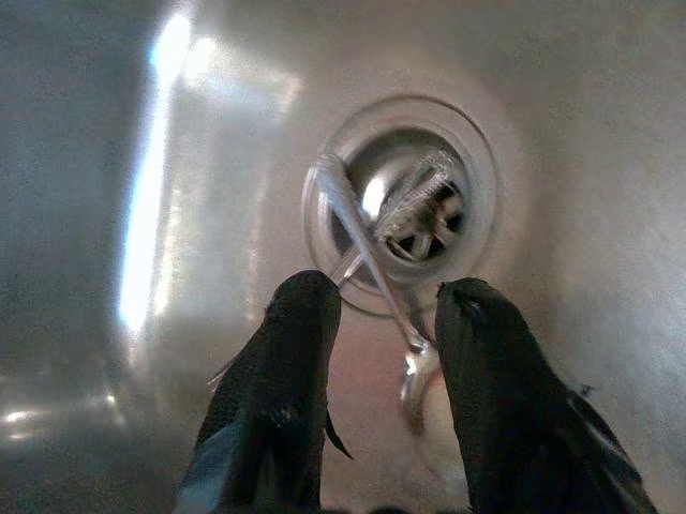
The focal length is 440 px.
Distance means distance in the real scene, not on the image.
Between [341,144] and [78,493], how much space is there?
0.705ft

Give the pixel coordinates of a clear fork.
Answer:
(359,241)

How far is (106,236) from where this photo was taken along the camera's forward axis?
27.1 centimetres

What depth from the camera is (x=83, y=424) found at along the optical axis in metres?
0.242

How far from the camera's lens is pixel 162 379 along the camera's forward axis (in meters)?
0.262

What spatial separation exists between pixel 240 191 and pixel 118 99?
3.83 inches

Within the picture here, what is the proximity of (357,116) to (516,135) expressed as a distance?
0.258 ft

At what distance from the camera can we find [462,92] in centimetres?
18.8

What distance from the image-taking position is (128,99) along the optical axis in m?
0.266

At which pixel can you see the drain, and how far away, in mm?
(402, 203), 212 mm

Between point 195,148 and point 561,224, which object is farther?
point 195,148

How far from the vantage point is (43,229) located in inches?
9.72

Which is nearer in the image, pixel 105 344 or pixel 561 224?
pixel 561 224

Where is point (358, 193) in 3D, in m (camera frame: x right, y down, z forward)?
(0.006, -0.034, 0.222)

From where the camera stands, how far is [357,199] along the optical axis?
222 mm

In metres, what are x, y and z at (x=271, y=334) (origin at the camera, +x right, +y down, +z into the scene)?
(-0.013, 0.013, 0.074)

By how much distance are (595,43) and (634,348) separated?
0.107 metres

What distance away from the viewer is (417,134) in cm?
20.3

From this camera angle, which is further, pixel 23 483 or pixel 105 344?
pixel 105 344
